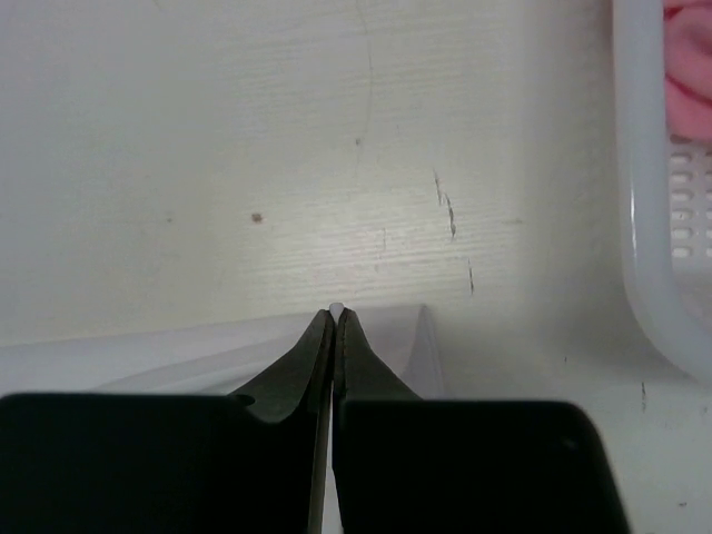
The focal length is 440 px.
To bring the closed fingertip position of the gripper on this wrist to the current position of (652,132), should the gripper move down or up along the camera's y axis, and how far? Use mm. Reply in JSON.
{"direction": "up", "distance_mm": 60}

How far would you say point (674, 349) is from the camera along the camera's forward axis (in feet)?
0.42

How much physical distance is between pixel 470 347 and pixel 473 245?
5.5cm

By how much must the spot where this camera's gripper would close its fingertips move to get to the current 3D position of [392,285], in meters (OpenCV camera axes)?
(0.026, -0.010, 0.092)

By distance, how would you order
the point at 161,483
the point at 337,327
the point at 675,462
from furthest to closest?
the point at 675,462
the point at 337,327
the point at 161,483

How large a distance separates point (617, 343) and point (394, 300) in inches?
4.62

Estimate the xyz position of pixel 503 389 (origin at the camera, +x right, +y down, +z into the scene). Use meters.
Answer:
(0.078, 0.062, 0.231)

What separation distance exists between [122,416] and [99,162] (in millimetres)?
289

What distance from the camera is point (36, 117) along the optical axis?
279mm

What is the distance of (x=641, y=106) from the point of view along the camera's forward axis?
133mm

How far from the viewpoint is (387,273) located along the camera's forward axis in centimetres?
24.2

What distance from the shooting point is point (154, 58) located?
0.27m

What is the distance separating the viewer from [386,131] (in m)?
0.24

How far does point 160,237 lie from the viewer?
0.26 metres

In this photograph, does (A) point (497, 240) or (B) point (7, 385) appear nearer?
(A) point (497, 240)

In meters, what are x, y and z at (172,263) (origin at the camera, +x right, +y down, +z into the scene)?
(-0.110, -0.006, 0.261)

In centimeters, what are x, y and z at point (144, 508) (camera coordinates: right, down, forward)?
(-1.4, 1.6, 2.9)

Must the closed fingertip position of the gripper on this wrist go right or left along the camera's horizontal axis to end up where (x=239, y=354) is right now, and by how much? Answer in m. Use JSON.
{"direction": "left", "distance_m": 0.062}

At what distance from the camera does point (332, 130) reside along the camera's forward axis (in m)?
0.25

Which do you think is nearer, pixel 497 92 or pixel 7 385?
pixel 497 92

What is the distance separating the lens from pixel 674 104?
203 mm

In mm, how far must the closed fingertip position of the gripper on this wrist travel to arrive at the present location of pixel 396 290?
96

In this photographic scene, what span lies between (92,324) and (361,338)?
0.738ft

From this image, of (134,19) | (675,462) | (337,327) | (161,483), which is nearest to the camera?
(161,483)

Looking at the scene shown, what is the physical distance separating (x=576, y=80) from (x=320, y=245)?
163 millimetres

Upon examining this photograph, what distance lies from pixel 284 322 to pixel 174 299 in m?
0.07
